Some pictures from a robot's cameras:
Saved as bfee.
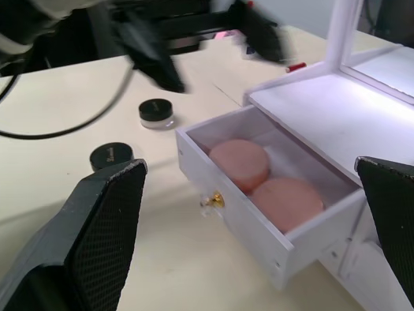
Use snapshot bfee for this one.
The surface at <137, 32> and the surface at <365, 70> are 29.6 centimetres apart.
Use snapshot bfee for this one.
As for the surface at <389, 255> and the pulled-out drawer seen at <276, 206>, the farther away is the pulled-out drawer seen at <276, 206>.
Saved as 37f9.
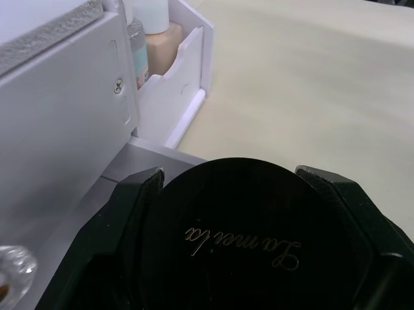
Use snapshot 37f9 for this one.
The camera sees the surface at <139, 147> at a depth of 12.1 centimetres.
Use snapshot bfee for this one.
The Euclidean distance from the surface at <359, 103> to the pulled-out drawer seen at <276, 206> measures 15.2 centimetres.
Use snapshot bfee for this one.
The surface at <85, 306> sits 6.4 centimetres from the camera.
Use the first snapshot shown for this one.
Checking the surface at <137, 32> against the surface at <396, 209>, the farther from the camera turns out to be the surface at <137, 32>.
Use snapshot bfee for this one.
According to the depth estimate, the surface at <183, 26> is 21.4 centimetres from the camera.
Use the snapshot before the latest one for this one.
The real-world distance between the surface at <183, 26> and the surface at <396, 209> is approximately 18.2 centimetres.
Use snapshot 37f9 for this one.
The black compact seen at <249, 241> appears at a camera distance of 6.5 centimetres.
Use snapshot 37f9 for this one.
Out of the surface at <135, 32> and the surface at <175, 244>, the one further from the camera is the surface at <135, 32>.
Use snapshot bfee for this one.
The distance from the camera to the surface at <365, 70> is 35.7 centimetres.
